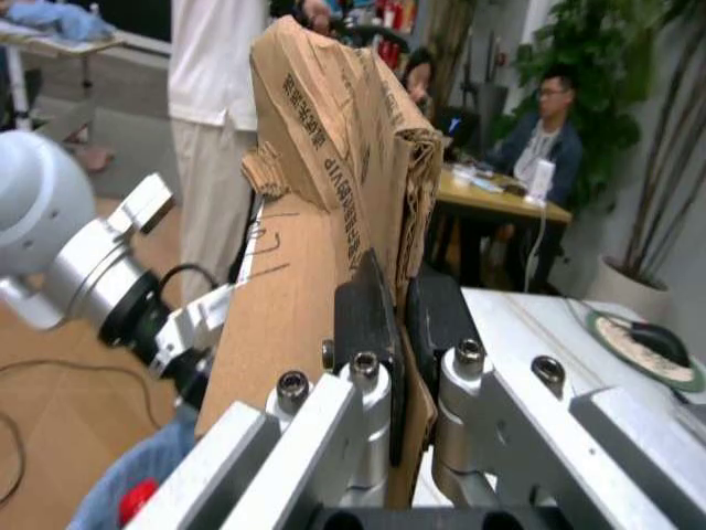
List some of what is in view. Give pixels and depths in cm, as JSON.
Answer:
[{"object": "cardboard", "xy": [331, 155], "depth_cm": 18.9}]

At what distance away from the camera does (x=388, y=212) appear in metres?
0.131

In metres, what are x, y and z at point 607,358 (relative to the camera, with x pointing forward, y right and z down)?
(0.694, 0.504, 0.133)

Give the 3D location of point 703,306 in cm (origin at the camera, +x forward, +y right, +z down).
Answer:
(203.8, 203.2, 16.7)

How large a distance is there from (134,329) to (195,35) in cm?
86.5

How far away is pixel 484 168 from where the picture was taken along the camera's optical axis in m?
2.076

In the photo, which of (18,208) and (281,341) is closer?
(281,341)

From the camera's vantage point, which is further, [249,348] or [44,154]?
[44,154]

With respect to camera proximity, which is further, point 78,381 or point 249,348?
point 78,381

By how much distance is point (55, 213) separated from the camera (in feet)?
0.950

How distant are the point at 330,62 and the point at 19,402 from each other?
167.7 cm

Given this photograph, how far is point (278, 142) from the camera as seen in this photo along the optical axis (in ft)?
0.698

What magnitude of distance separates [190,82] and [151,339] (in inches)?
33.49

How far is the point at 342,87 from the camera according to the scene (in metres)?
0.198

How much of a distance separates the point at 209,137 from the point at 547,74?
1968 millimetres

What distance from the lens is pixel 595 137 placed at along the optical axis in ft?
7.635

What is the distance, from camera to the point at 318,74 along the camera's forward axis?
19.9 cm

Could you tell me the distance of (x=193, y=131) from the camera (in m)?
1.023
